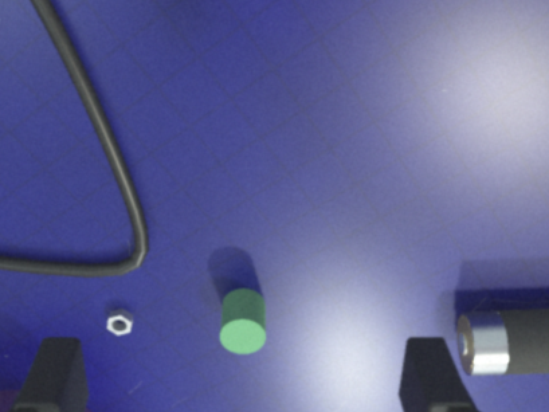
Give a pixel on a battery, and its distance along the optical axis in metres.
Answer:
[529, 341], 0.260 metres

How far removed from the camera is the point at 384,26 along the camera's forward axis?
217 millimetres

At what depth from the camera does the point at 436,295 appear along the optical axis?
276mm

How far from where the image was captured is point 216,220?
255mm

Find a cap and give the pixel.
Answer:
(243, 321)

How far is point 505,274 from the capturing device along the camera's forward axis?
271mm

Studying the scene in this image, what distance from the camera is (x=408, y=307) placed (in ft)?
0.915

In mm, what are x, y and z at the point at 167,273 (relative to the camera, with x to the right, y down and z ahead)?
(-45, 28, 268)

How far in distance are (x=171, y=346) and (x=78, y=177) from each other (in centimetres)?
9.1

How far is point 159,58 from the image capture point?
221 mm

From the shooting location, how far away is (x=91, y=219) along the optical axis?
25.4 cm

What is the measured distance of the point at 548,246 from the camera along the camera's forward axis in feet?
0.865

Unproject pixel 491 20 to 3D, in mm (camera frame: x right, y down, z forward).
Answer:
(71, -60, 217)

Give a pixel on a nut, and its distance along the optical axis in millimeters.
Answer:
[120,326], 280 millimeters
